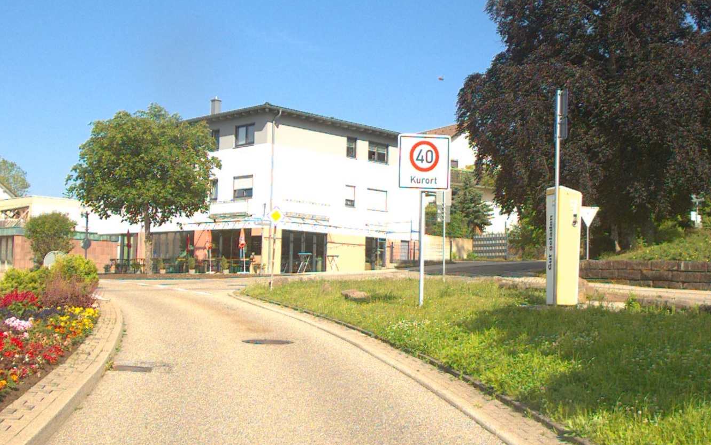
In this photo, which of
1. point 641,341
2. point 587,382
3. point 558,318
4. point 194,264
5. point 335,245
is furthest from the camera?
point 335,245

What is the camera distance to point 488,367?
9.30 meters

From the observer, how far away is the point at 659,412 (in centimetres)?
652

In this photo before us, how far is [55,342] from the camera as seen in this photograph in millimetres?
10646

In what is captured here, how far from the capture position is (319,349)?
1258 cm

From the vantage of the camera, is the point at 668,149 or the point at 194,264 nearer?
the point at 668,149

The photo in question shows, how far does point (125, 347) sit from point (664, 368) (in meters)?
7.75

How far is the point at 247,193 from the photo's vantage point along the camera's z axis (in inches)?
2017

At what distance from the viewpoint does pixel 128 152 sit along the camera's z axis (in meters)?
42.1

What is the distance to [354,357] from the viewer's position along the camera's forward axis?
38.2ft

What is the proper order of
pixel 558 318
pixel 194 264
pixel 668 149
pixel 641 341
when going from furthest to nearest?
pixel 194 264 → pixel 668 149 → pixel 558 318 → pixel 641 341

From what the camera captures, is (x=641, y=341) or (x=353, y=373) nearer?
(x=641, y=341)

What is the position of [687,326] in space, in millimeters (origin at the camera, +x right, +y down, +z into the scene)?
(3736, 1125, 9826)

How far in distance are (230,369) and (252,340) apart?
3237 mm

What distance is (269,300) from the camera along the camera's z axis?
23.3 m

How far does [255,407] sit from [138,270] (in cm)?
3974

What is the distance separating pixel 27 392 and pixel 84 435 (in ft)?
4.16

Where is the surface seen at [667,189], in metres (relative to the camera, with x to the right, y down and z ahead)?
(12.17, -1.23, 34.06)

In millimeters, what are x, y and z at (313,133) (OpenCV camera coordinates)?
(-2485, -4956, 50671)

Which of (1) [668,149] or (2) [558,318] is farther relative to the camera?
(1) [668,149]

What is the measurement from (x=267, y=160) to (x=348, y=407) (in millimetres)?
40637

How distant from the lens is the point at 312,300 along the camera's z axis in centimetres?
2028

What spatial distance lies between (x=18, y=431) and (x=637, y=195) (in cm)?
3083
